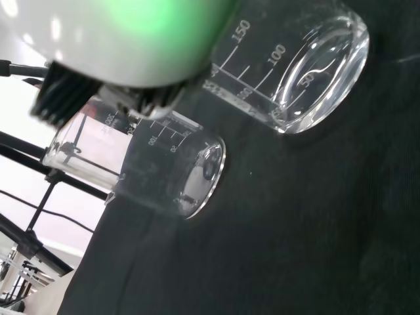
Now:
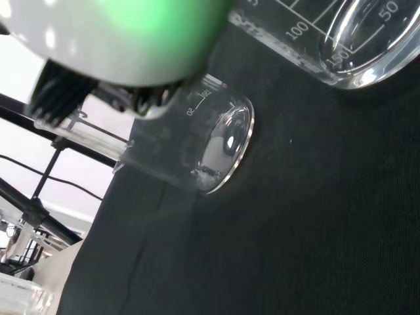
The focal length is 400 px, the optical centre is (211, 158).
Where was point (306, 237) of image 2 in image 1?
[258, 248]
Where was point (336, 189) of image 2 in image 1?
[279, 210]
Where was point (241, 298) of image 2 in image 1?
[210, 301]
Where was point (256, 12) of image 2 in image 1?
[215, 80]
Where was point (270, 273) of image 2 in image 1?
[232, 279]
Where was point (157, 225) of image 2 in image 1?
[145, 249]
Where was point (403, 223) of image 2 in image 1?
[318, 232]
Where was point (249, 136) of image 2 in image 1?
[221, 169]
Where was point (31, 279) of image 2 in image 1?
[22, 311]
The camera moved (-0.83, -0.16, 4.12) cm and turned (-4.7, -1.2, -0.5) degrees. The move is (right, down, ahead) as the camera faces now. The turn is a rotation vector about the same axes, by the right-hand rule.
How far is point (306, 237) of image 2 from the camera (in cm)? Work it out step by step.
In image 1: (258, 248)
Lens distortion: small
Without the rotation = (258, 248) rotated by (4.7, 1.2, 0.5) degrees = (265, 215)
Disparity in x = 265 - 306 = -41 px
Pixels from centre = 265 - 211 = 54 px
Depth = (focal length * move right - pixels from centre * move ahead) / disparity = (400 * (-0.83) - 54 * 4.12) / (-41) = (-332 - 222.48) / (-41) = -554.48 / (-41) = 13.5 cm
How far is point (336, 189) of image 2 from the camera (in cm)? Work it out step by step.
In image 1: (279, 210)
Lens distortion: small
Without the rotation = (279, 210) rotated by (4.7, 1.2, 0.5) degrees = (287, 178)
Disparity in x = 287 - 336 = -49 px
Pixels from centre = 287 - 211 = 76 px
Depth = (focal length * move right - pixels from centre * move ahead) / disparity = (400 * (-0.83) - 76 * 4.12) / (-49) = (-332 - 313.12) / (-49) = -645.12 / (-49) = 13.2 cm
